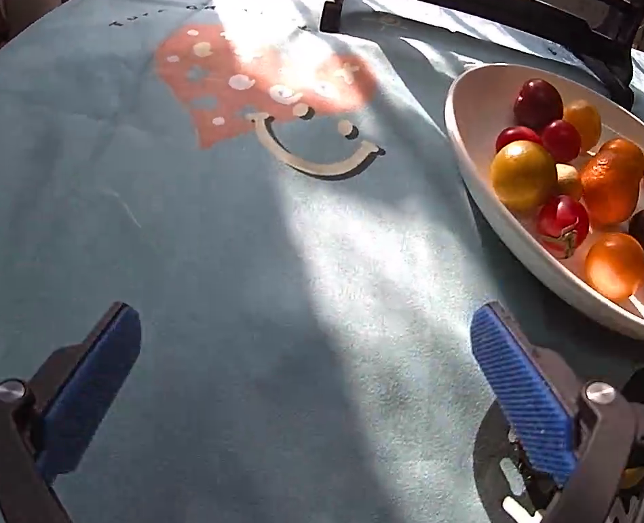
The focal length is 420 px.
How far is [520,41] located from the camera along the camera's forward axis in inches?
16.12

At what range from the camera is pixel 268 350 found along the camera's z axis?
0.523 ft

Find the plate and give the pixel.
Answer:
(467, 137)

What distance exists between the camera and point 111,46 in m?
0.244

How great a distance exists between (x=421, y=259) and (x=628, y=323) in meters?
0.106

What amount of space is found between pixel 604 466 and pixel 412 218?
169 millimetres

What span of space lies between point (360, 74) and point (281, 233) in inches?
6.09

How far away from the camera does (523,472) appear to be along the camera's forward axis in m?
0.144

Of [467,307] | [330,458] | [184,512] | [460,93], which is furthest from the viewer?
[460,93]

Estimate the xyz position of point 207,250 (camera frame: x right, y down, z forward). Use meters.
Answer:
(-0.050, -0.004, 0.179)

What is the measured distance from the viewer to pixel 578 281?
0.508ft

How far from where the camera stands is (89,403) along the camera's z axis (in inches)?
3.22

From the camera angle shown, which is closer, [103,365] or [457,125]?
[103,365]

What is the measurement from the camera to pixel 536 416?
0.265 feet

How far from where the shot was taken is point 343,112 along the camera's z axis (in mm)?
255

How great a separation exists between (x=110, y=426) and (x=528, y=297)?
19.3cm

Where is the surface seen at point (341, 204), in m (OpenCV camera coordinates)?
(0.010, -0.029, 0.210)

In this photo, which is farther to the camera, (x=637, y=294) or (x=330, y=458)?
(x=637, y=294)
